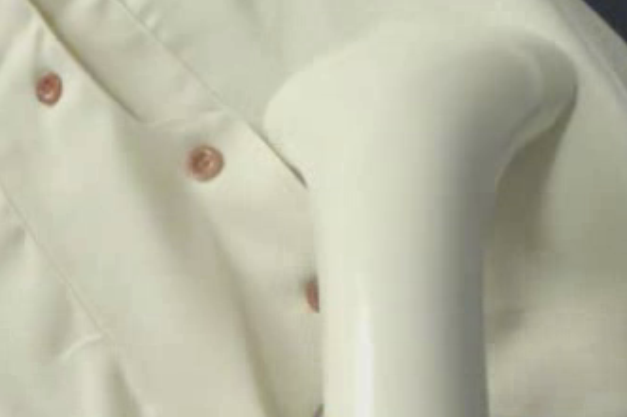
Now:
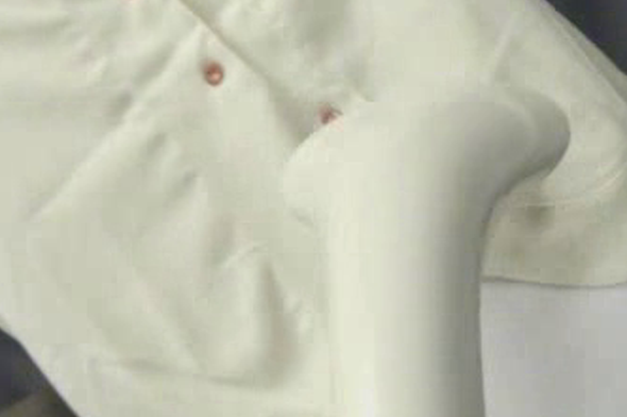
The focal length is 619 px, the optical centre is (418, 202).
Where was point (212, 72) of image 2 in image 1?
[47, 87]
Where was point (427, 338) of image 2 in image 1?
moved
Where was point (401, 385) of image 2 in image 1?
moved
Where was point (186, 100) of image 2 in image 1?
[15, 126]
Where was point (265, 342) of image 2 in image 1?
out of view
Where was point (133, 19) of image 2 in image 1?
out of view
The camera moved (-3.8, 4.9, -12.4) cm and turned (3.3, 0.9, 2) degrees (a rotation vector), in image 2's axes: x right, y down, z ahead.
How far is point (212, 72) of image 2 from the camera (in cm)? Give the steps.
Match in image 1: (47, 87)
Lens distortion: too large to triangulate
Estimated depth ≈ 34.2 cm
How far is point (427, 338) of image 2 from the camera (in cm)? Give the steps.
Match in image 1: it moved, so can't triangulate
Estimated depth ≈ 12.6 cm
